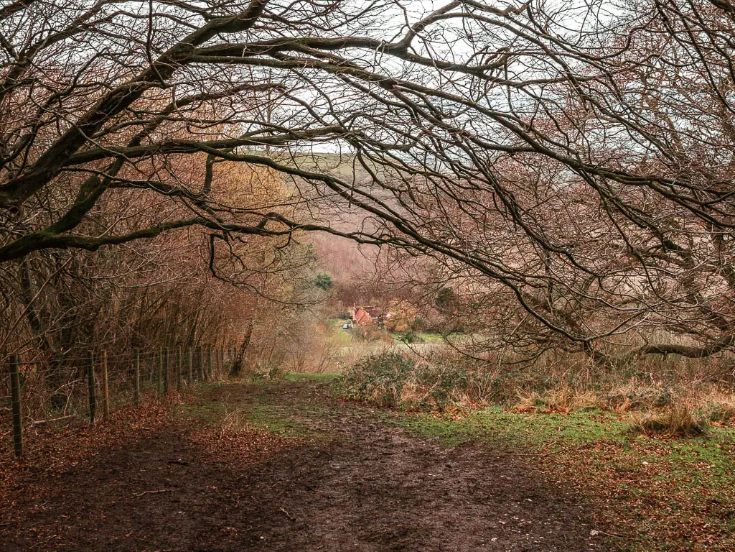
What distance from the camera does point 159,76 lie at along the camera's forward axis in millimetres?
4125

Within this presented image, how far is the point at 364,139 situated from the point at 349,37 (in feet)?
2.55

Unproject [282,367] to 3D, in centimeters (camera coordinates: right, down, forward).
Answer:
(-329, 354, 2331)

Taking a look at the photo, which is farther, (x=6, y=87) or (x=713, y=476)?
(x=713, y=476)

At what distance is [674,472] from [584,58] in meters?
4.31

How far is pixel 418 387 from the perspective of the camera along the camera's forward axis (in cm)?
1173

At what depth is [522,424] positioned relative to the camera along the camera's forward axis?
888cm

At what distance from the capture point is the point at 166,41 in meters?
4.87

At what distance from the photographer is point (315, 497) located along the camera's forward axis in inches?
228

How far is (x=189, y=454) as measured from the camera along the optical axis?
7.32 meters

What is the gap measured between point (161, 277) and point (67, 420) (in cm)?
241

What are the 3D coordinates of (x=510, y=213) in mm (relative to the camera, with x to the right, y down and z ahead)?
(1119, -491, 4703)

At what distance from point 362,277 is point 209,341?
6.43 metres

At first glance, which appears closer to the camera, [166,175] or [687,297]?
[687,297]

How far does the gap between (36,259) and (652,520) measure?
26.7 feet

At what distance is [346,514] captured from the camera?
5293mm

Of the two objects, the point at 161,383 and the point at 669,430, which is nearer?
the point at 669,430

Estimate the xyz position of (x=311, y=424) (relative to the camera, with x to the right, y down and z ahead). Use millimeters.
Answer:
(-919, 2418, 9820)

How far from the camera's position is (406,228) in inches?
197

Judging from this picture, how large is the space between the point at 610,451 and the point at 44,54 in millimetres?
7237

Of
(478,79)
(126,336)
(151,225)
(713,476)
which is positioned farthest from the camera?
(126,336)

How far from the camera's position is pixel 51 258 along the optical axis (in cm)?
811

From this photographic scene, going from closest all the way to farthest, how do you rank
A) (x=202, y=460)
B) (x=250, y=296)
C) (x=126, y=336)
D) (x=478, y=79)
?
(x=478, y=79), (x=202, y=460), (x=126, y=336), (x=250, y=296)
